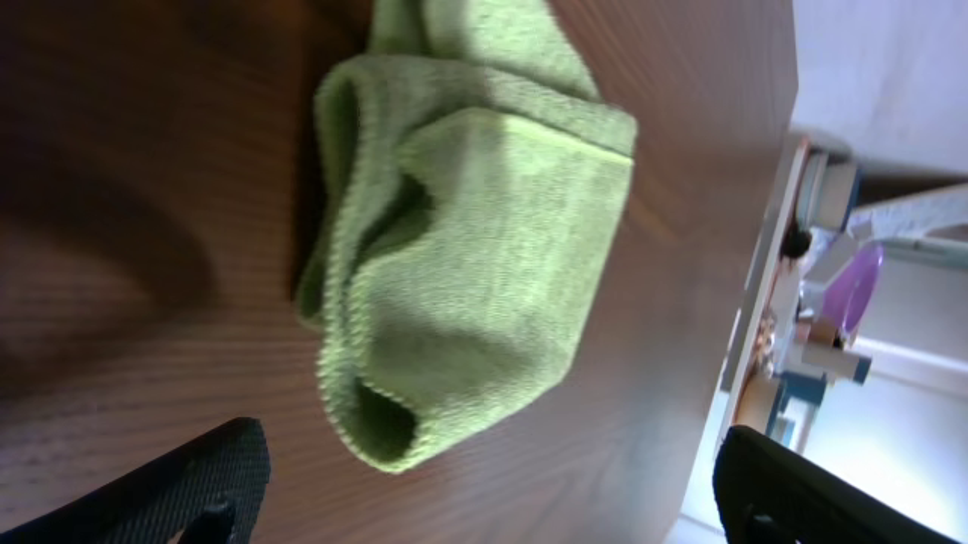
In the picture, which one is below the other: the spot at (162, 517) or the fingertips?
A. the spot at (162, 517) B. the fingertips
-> A. the spot at (162, 517)
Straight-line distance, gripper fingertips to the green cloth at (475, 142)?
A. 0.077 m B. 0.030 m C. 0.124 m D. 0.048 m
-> A. 0.077 m
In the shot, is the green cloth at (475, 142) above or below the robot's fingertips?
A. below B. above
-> B. above
